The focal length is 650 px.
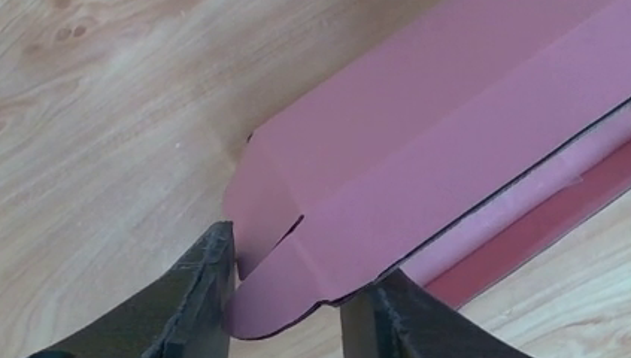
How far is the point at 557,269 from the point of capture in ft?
0.78

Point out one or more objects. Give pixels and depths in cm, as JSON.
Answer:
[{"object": "tray", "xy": [573, 193], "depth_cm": 22.9}, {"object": "lid", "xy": [545, 52], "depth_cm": 13.0}]

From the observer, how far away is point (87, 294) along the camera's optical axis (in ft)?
0.73

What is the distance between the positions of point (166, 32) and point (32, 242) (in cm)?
8.6

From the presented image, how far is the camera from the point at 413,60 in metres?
0.17

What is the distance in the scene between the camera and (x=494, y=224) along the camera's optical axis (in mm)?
232

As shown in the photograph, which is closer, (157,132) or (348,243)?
(348,243)

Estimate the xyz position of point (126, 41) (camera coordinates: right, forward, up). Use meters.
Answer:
(-0.064, 0.214, 0.047)

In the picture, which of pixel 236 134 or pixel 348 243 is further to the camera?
pixel 236 134

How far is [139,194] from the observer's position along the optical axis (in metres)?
0.22

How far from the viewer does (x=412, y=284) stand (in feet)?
0.36

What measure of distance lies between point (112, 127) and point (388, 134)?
0.377ft

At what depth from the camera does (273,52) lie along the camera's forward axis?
219mm

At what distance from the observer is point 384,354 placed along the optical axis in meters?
0.08

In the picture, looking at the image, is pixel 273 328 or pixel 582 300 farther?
pixel 582 300

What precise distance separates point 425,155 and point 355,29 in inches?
4.15

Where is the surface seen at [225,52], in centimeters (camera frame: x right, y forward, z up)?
(-3.1, 21.7, 4.3)

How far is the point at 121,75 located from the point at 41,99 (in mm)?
28
